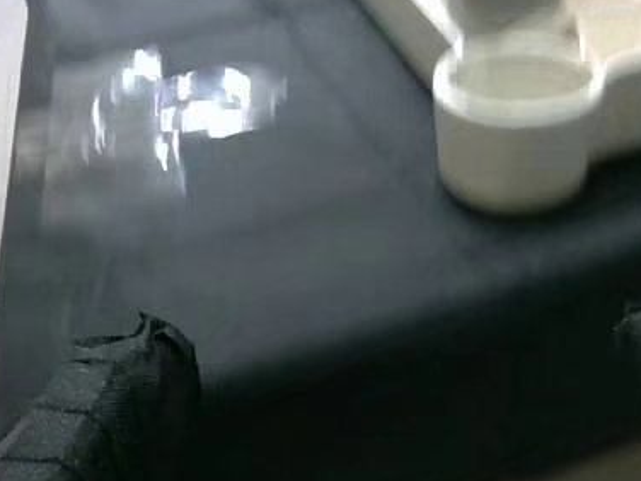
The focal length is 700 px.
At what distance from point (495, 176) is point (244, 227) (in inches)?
3.40

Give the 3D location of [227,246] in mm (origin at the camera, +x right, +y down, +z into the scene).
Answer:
(-31, 2, 237)

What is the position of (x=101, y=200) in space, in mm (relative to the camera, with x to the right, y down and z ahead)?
(-83, -15, 272)

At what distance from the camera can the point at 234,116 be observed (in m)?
0.31

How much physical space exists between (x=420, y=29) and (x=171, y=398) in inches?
10.31

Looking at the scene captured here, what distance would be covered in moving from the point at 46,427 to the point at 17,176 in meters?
0.25

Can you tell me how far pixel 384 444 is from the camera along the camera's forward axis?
0.660ft

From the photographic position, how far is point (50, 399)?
0.08 meters

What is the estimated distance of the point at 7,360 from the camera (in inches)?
8.08

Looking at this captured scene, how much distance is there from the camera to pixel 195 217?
0.25 meters

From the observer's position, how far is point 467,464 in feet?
0.70

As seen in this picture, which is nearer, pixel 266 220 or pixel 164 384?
pixel 164 384

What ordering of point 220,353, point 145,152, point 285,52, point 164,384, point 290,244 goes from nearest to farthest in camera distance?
point 164,384 → point 220,353 → point 290,244 → point 145,152 → point 285,52

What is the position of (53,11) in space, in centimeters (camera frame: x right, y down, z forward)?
(-16.9, -14.5, 46.5)

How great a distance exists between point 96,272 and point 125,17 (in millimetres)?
250

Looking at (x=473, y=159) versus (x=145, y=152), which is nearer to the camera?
(x=473, y=159)

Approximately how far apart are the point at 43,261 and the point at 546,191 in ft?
0.56

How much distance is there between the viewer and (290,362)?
0.619 ft

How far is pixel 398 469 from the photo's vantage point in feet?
0.68

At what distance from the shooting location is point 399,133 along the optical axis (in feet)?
0.93

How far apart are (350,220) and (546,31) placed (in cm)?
10.7

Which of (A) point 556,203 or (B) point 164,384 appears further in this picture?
(A) point 556,203

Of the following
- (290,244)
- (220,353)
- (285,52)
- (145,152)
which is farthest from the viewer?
(285,52)
